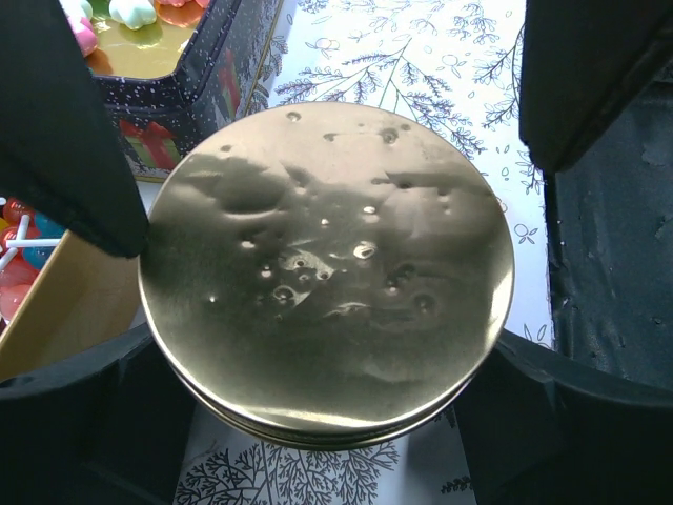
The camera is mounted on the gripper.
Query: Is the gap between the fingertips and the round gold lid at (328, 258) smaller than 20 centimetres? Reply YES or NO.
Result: YES
